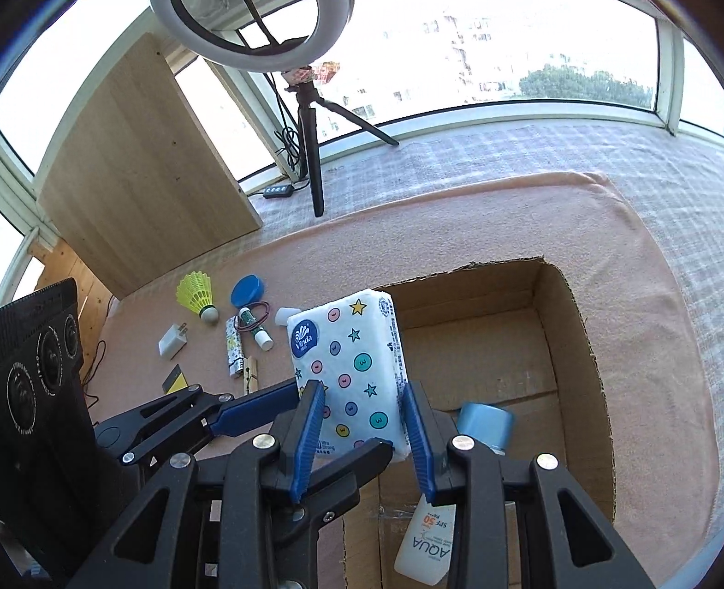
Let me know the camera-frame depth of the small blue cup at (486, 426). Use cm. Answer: roughly 16.8 centimetres
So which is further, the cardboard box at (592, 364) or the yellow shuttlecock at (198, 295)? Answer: the yellow shuttlecock
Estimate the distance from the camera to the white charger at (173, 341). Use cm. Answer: roughly 35.5 centimetres
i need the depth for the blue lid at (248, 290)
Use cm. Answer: roughly 35.4 centimetres
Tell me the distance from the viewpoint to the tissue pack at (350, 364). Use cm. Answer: roughly 11.8 centimetres
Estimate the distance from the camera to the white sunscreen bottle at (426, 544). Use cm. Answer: roughly 13.2 centimetres
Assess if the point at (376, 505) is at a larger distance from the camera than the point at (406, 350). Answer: no
